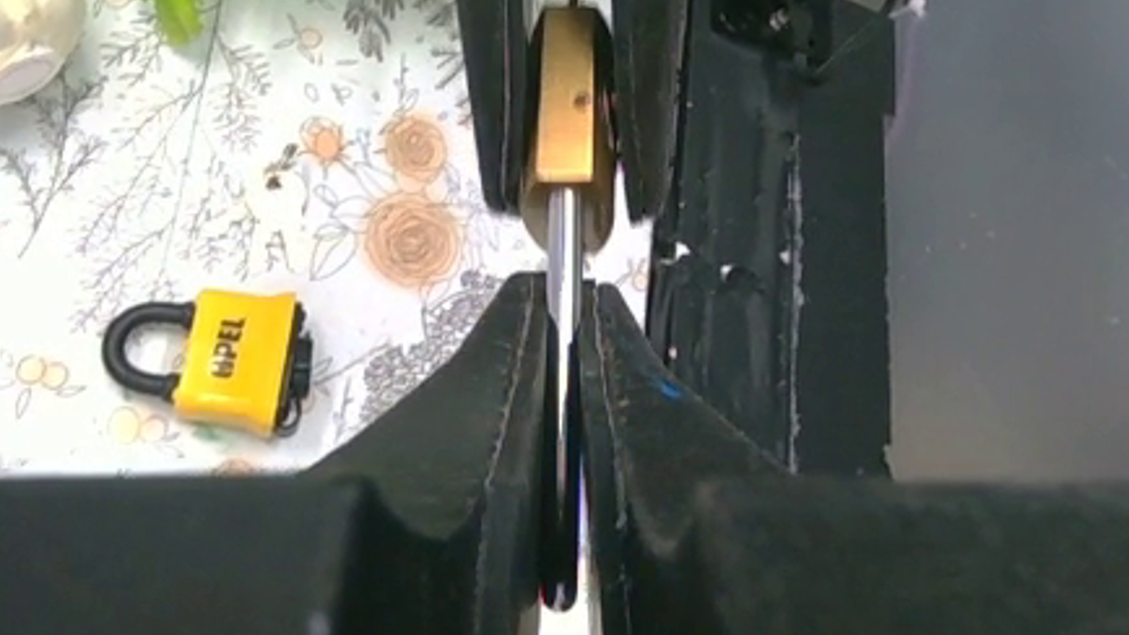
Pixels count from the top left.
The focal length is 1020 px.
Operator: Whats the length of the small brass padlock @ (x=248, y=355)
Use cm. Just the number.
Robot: 7.0
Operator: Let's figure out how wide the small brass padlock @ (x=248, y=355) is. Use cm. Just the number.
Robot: 4.5
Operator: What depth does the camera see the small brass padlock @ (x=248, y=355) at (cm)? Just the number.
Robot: 35.0
